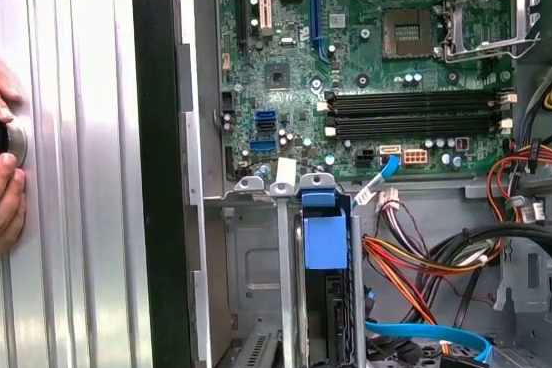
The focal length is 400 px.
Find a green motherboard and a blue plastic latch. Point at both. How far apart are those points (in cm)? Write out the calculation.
Green motherboard: at (305, 49), depth ≈ 33.0 cm
Blue plastic latch: at (325, 233), depth ≈ 19.8 cm
Offset in the image plane ≈ 15.5 cm
Depth offset = 33.0 - 19.8 = 13.2 cm
Distance = √(offset in the image plane² + depth offset²) = √(15.5² + 13.2²) = 20.4 cm
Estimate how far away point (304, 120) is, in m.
0.332
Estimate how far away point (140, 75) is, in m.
0.181
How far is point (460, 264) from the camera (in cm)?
30.1
